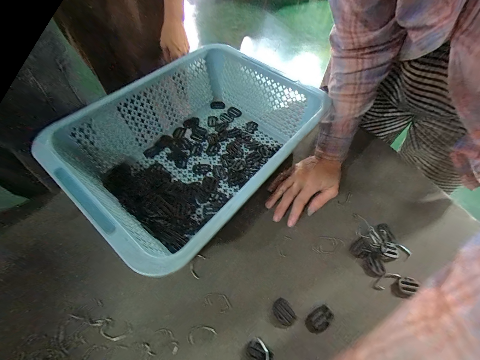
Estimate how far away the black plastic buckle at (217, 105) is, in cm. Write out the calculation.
Opposite edges: (210, 105), (225, 105)
Actual size ≈ 3.6 cm
Size in pixels = 225 − 210 = 15 px
Focal length ≈ 220 px
Depth = focal length × actual size / size in pixels = 220 × 3.6 / 15 = 52.8 cm
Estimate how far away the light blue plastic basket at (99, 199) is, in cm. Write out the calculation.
Opposite edges: (119, 258), (317, 88)
Actual size ≈ 45.7 cm
Size in pixels = √((317 − 119)² + (258 − 88)²) = 261 px
Depth = focal length × actual size / size in pixels = 220 × 45.7 / 261 = 38.5 cm
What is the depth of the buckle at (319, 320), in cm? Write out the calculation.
Opposite edges: (330, 308), (308, 330)
Actual size ≈ 4.2 cm
Size in pixels = √((330 − 308)² + (330 − 308)²) = 31 px
Depth = focal length × actual size / size in pixels = 220 × 4.2 / 31 = 29.8 cm
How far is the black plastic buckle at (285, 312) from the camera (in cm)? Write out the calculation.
Opposite edges: (275, 299), (291, 325)
Actual size ≈ 4.2 cm
Size in pixels = √((291 − 275)² + (325 − 299)²) = 31 px
Depth = focal length × actual size / size in pixels = 220 × 4.2 / 31 = 29.8 cm
